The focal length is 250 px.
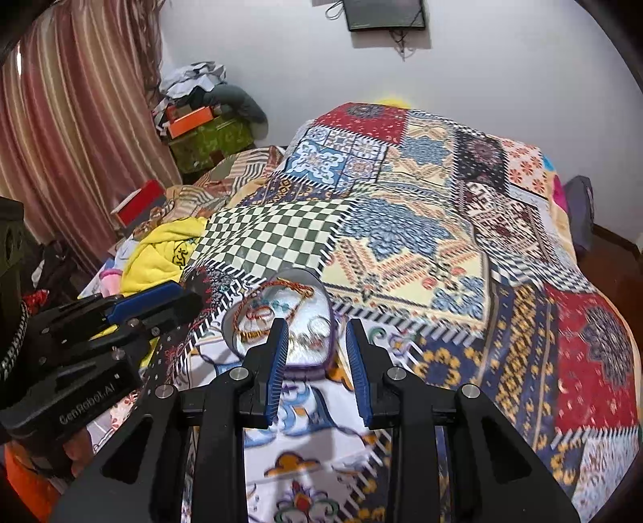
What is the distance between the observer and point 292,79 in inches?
46.90

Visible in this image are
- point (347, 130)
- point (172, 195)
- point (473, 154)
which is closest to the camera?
point (473, 154)

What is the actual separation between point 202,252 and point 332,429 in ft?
1.038

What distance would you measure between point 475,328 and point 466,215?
12.24 inches

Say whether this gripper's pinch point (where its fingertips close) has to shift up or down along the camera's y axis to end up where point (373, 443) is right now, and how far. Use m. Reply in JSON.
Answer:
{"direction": "down", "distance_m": 0.096}

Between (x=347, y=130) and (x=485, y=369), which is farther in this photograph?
(x=347, y=130)

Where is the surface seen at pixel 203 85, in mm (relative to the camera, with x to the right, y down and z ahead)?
(-668, -1098, 1108)

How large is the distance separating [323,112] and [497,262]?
1438mm

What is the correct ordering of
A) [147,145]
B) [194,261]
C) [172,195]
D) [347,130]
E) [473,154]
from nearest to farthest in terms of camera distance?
[194,261] < [473,154] < [347,130] < [172,195] < [147,145]

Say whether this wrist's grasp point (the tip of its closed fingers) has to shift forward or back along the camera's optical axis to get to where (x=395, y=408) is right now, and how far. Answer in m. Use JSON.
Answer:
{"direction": "back", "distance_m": 0.064}

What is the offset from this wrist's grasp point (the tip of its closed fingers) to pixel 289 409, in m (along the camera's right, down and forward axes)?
(-0.020, 0.078, 0.045)

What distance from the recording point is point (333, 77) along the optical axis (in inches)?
43.50

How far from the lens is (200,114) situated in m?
1.160

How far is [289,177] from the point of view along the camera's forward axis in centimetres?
50.6

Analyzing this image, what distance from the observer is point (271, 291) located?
229mm

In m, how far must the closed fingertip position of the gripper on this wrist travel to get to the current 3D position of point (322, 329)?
0.069

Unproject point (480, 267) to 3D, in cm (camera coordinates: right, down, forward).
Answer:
(17.2, 0.1, 21.5)

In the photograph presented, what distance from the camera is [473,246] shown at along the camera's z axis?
0.792 ft

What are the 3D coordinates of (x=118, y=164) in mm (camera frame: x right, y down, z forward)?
(-1348, -700, 1210)

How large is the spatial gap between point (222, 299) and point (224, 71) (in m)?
1.649

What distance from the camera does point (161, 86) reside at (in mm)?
1138

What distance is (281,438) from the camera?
0.519 feet

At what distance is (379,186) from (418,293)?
0.335 m

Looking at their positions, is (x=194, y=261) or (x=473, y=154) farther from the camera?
(x=473, y=154)

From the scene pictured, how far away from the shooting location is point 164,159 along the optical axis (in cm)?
142.1

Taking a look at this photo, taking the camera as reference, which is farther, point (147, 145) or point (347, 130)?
point (147, 145)

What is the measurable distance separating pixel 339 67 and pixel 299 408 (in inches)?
58.85
